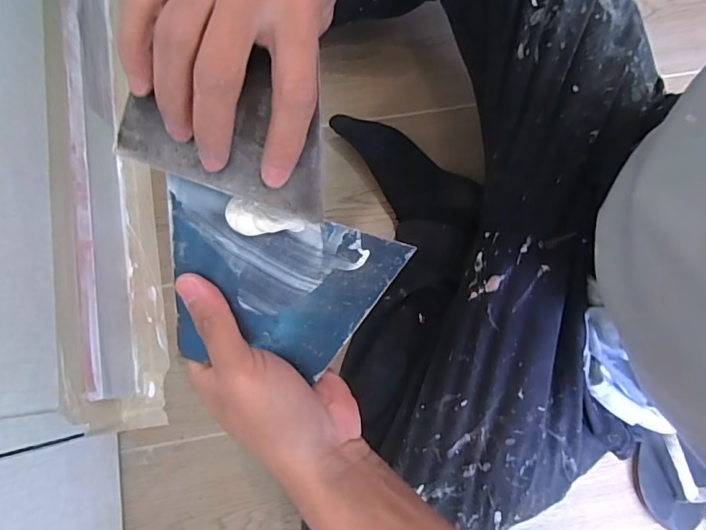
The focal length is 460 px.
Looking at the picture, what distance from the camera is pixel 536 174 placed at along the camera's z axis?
47.5 centimetres

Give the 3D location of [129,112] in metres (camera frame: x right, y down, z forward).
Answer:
(-0.115, -0.078, 0.236)

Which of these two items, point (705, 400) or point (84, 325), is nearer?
point (705, 400)

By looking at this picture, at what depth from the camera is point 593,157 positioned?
1.530ft

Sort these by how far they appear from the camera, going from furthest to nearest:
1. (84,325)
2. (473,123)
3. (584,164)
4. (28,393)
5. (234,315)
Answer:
(473,123), (84,325), (584,164), (28,393), (234,315)

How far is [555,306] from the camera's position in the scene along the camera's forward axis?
0.451 m

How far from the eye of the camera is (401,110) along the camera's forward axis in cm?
68.9

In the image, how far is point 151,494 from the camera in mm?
559

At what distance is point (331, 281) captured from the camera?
0.881 ft

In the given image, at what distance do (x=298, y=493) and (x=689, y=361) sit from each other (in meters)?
0.245

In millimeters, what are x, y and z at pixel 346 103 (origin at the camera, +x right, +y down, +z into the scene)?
(-10, -241, 687)

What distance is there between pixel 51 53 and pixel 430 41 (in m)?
0.518

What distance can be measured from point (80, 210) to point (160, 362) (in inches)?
8.27

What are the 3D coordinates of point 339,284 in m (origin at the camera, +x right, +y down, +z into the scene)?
(-0.008, 0.011, 0.269)

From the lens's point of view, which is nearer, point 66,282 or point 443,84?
point 66,282

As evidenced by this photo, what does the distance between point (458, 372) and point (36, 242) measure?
1.441ft

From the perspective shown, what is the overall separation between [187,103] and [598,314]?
406 millimetres

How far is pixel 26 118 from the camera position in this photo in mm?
498

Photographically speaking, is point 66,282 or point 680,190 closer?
point 680,190

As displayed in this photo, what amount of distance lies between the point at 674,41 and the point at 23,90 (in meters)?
0.899

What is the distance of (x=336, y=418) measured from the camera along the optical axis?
260 mm

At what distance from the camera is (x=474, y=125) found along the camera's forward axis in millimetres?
678

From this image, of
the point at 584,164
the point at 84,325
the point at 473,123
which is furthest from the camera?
the point at 473,123
